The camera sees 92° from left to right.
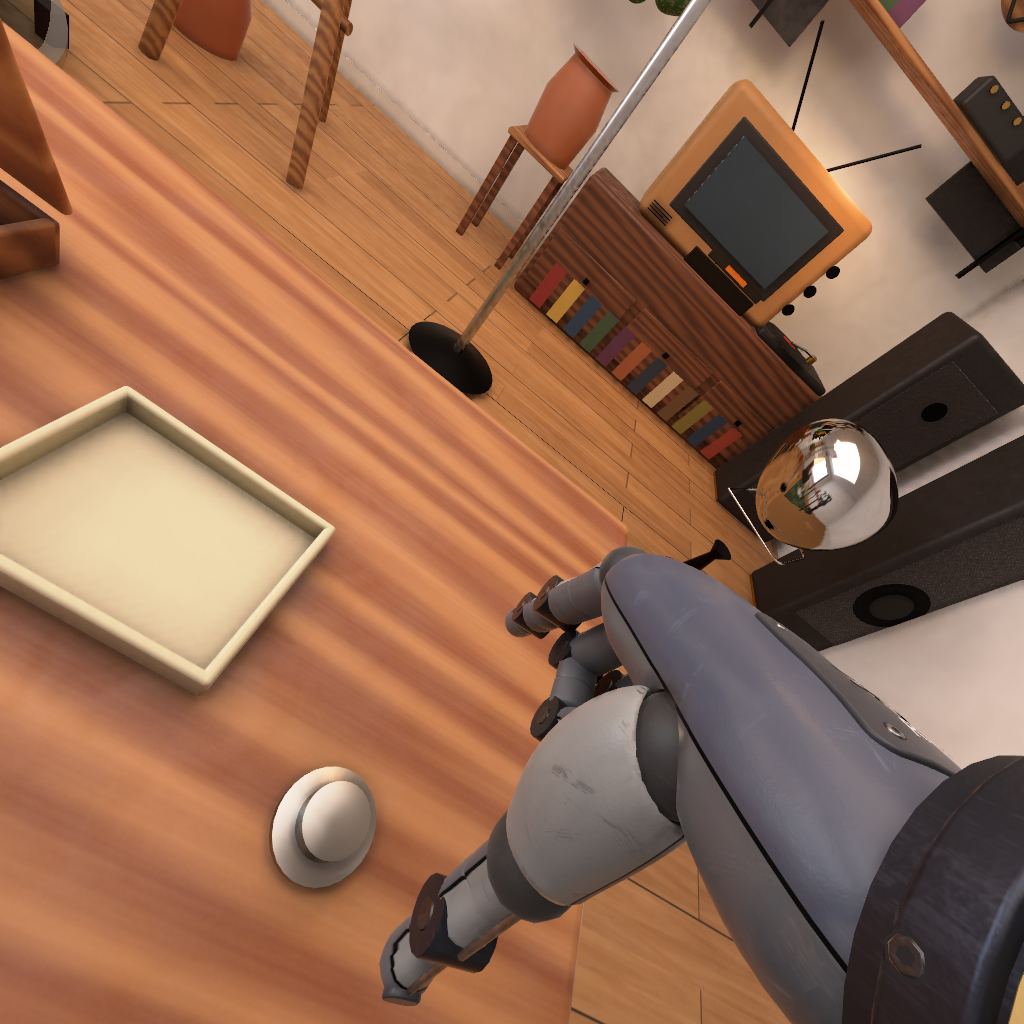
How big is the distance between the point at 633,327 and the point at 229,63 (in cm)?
232.5

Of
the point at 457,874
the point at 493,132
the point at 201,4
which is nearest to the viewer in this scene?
the point at 457,874

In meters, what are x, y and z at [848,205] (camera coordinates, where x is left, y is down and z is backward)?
(-1.570, -1.430, -2.291)

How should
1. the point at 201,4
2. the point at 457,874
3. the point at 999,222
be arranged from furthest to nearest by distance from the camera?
the point at 999,222
the point at 201,4
the point at 457,874

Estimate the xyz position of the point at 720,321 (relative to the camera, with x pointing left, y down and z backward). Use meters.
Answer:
(-1.132, -1.034, -2.665)

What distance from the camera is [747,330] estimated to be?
2.665m

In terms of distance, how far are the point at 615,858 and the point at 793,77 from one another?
372.2cm

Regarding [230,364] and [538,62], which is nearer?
[230,364]

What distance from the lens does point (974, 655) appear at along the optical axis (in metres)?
1.893

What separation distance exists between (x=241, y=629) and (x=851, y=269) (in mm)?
3872

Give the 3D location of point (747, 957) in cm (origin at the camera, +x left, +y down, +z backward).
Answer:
(-3.2, 6.1, -6.7)

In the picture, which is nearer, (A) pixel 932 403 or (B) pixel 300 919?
(B) pixel 300 919

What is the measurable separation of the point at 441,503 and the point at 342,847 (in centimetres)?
27.4

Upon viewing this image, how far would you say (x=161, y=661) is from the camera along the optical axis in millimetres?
251

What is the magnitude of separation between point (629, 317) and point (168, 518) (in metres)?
2.842

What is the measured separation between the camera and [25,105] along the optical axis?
273 mm

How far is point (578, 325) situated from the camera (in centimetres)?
285.6

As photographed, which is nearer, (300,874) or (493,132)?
(300,874)

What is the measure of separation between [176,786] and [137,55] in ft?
9.326

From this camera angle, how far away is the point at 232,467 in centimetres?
33.1

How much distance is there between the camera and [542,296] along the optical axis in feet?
9.212

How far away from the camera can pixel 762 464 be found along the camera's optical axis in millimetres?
2779

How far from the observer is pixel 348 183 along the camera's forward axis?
2.361 m
